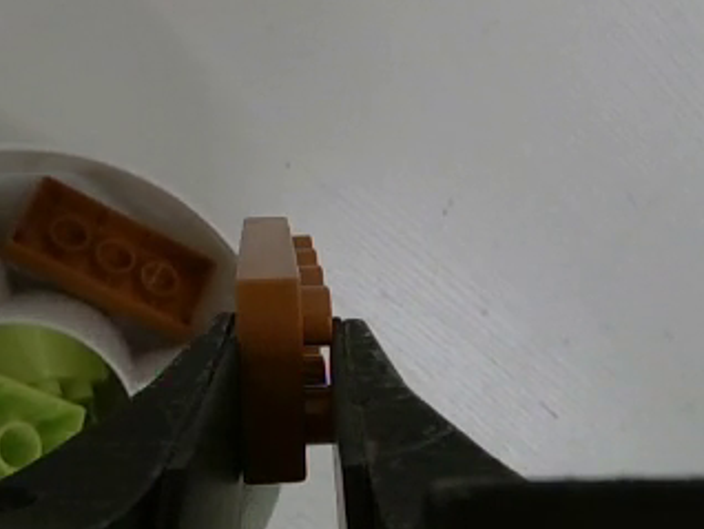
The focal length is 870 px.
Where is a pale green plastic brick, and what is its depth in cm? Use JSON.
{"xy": [36, 355], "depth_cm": 22.9}
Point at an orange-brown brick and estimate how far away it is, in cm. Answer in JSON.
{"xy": [71, 240], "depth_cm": 28.2}
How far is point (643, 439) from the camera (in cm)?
37.6
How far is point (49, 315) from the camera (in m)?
0.222
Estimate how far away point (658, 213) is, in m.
0.375
